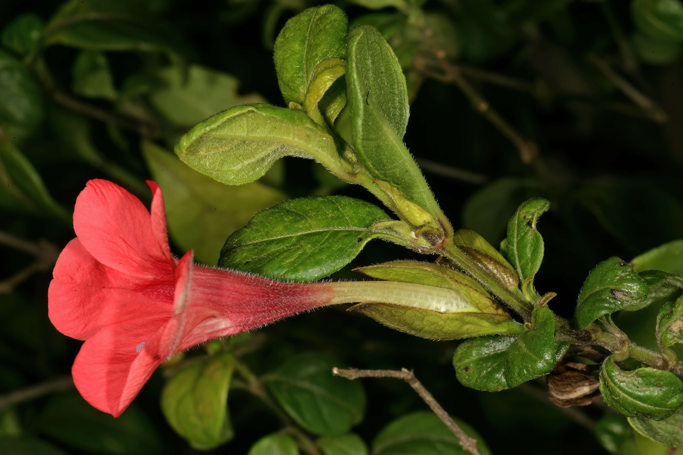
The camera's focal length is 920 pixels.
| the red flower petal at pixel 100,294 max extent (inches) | 0.6 |
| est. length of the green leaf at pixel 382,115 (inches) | 0.9 |
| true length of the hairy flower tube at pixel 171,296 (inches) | 2.2 |
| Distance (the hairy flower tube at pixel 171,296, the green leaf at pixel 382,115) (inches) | 1.5 |
